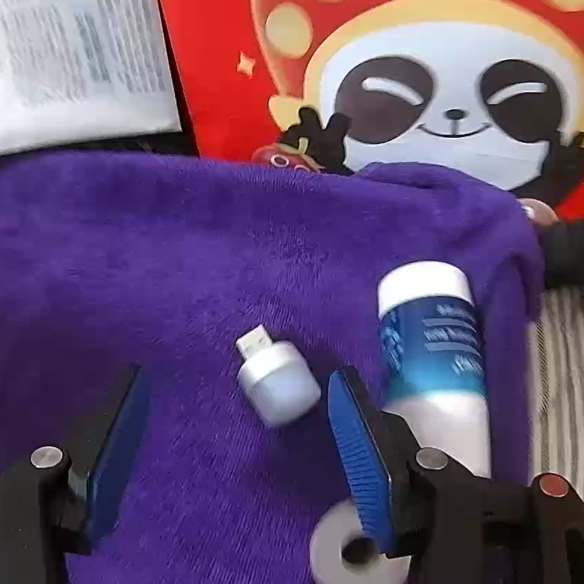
Operator: How much jaw opening does the small white USB plug seen at (x=276, y=374) require?
Robot: Probably around 24 millimeters.
Operator: Looking at this photo, what's the depth of the small white USB plug seen at (x=276, y=374)?
Robot: Roughly 138 millimeters from the viewpoint.
